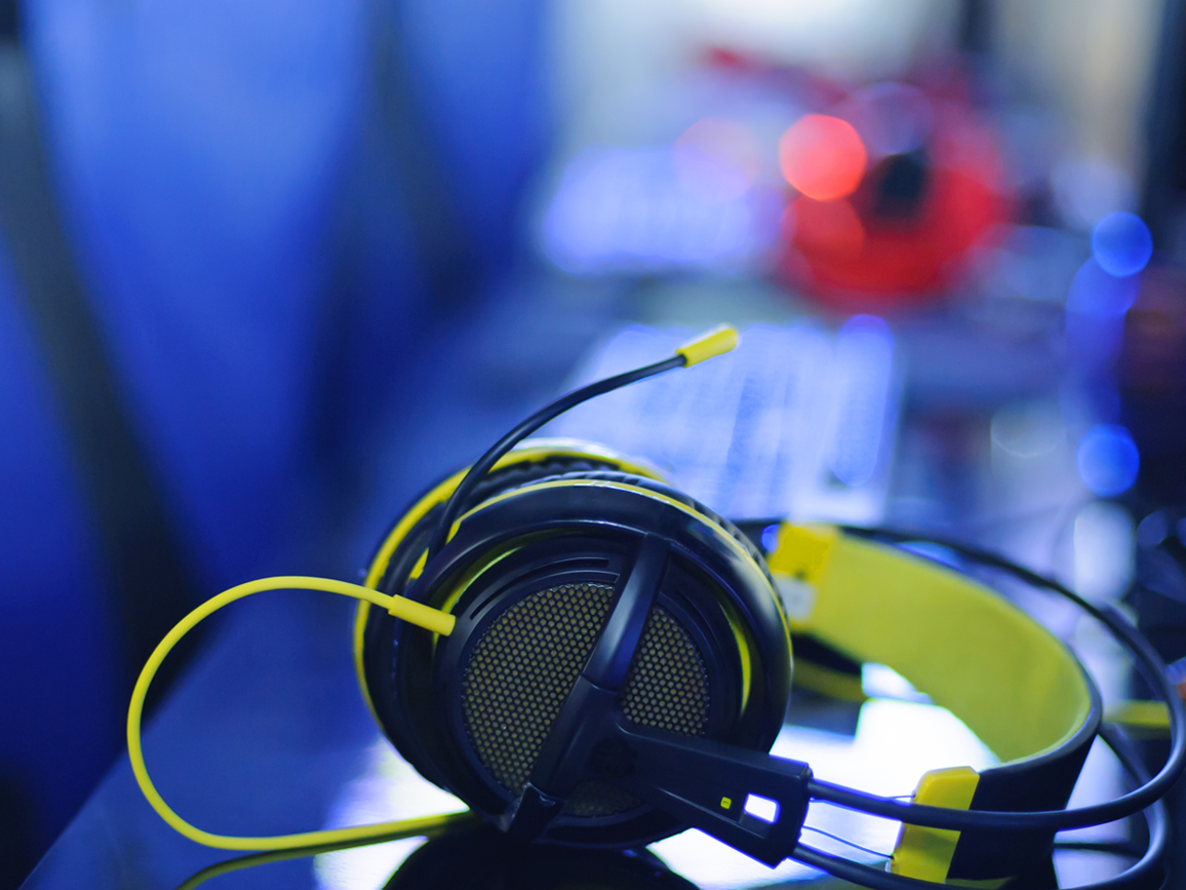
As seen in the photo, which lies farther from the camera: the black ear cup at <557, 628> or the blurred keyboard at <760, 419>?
the blurred keyboard

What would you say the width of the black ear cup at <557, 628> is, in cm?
9.2 cm

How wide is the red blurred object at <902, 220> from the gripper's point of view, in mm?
146 mm

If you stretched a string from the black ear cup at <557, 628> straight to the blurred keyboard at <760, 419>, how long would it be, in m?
0.380 m

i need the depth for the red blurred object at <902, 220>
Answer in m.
0.956 m

